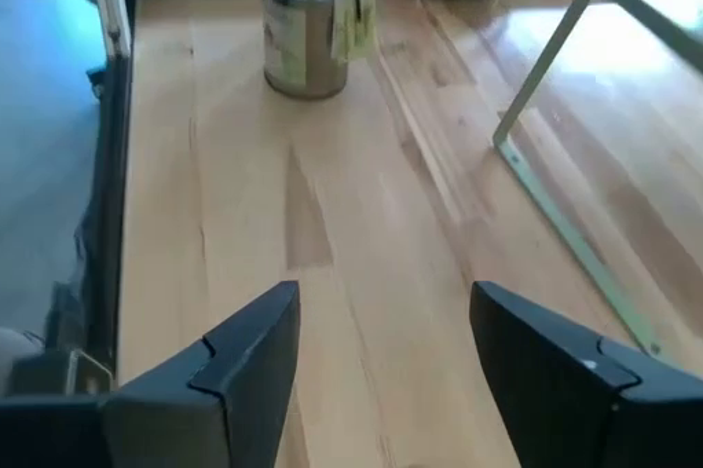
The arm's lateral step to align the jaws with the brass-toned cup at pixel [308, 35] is 4 cm to the left.
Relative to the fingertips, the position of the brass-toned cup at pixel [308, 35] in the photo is higher.
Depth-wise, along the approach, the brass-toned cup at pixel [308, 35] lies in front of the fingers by 28 cm.
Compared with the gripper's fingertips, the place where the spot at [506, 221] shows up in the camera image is higher.
